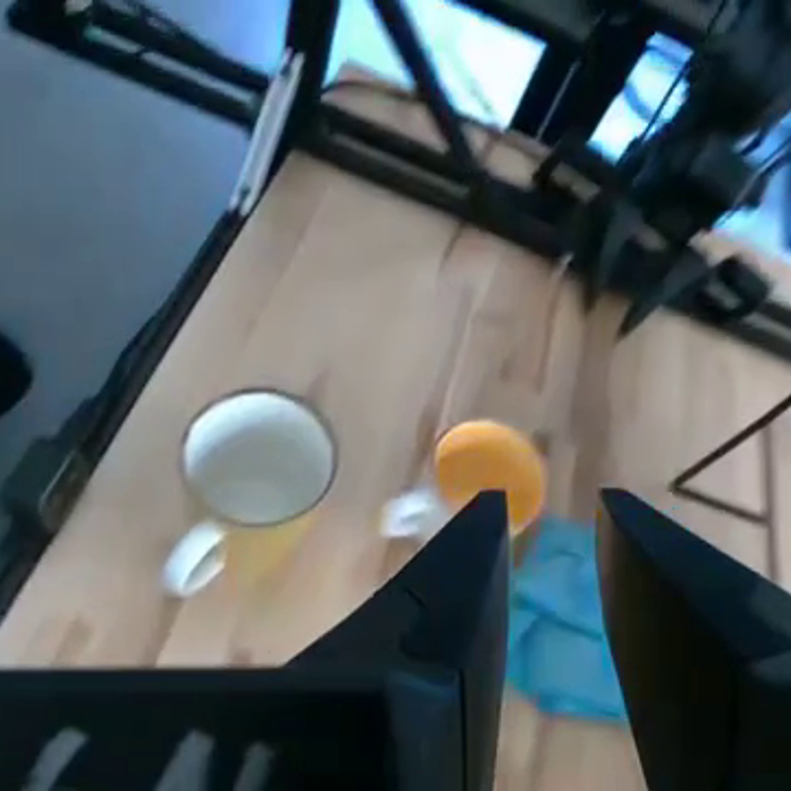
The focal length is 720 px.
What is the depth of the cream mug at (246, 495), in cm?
41.3
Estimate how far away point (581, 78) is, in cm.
103.1
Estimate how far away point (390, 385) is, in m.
0.64
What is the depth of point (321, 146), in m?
0.76
